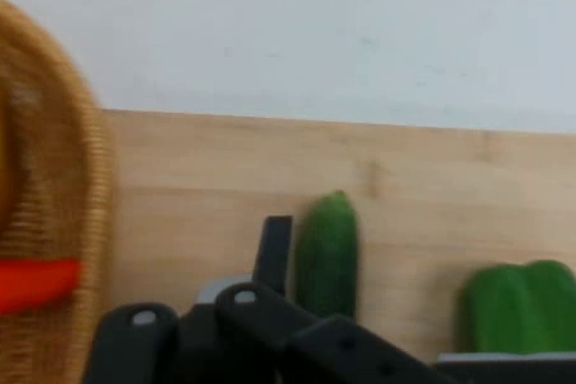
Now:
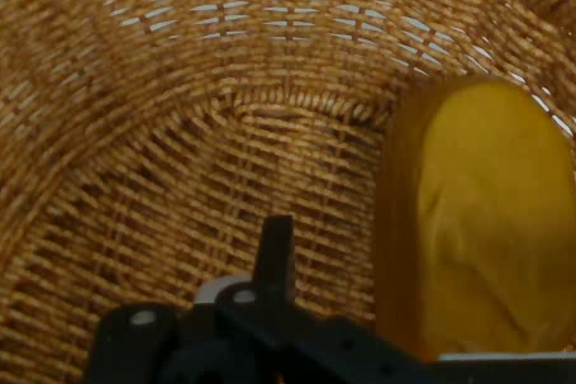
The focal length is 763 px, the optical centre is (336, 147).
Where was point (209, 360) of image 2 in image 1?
moved
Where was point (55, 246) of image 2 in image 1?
out of view
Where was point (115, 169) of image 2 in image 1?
out of view
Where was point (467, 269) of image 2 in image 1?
out of view
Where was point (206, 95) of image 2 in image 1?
out of view
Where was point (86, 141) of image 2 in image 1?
out of view
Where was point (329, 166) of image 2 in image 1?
out of view
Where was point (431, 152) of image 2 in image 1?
out of view
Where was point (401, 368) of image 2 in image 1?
on the gripper
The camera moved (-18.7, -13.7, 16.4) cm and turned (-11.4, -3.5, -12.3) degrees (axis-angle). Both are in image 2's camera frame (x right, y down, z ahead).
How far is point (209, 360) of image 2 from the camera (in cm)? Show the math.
Same point in image 1: it moved, so can't triangulate
Depth ≈ 13.1 cm
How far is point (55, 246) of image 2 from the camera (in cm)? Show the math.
Same point in image 1: out of view, so can't triangulate
Depth ≈ 23.8 cm
